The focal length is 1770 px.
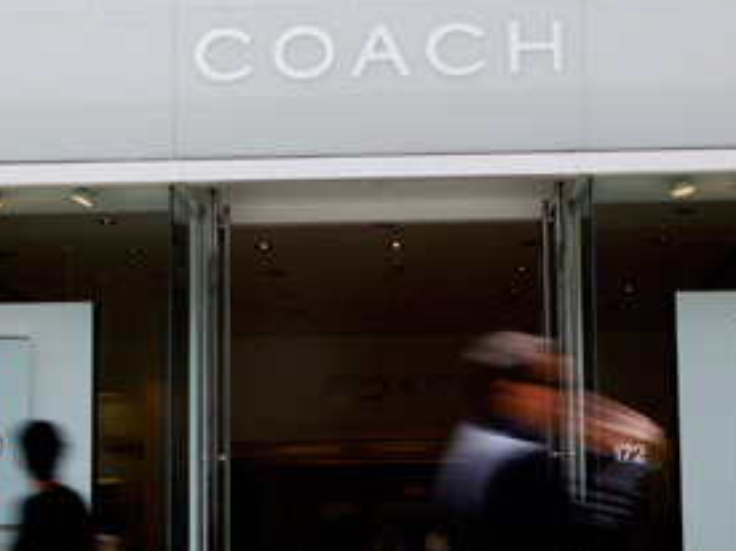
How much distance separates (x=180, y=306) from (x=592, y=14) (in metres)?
1.78

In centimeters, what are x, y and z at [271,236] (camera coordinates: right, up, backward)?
(-41, 17, -758)

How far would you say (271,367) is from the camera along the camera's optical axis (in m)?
14.4

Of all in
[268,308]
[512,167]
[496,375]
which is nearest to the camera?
[496,375]

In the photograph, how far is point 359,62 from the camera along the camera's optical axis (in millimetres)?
6160

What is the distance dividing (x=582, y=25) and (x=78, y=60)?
176 cm

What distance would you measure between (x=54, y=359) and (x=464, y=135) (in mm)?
1652

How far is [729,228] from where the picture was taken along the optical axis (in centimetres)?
619

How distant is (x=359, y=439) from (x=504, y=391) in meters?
10.3

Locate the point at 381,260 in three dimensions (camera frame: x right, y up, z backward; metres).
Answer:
(0.07, 0.08, -9.60)

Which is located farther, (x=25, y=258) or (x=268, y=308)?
(x=268, y=308)

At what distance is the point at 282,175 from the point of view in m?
6.11

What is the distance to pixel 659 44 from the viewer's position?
610cm

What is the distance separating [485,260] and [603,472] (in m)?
2.37

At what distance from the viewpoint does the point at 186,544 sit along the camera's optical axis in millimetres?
6271

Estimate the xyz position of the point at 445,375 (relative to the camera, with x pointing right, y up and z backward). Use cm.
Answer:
(64, -83, -1466)

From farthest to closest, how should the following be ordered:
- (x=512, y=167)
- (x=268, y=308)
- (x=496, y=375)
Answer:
(x=268, y=308)
(x=512, y=167)
(x=496, y=375)

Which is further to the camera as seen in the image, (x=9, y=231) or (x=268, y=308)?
(x=268, y=308)

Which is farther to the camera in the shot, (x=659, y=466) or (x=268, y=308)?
(x=268, y=308)

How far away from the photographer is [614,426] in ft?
20.3

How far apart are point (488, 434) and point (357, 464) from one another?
35.4 feet

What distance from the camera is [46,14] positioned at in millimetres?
6265

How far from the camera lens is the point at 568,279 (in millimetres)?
6381
